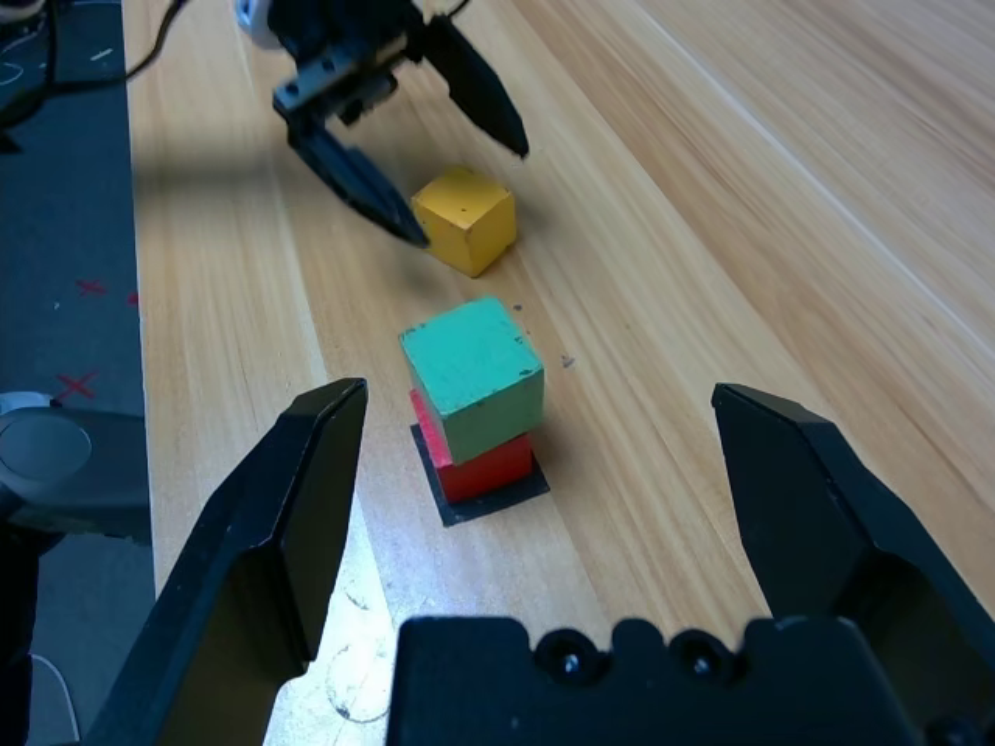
the green block at (474, 366) est. width: 42 millimetres
the small matte yellow cube width: 53 millimetres
depth of the green block at (474, 366): 214 millimetres
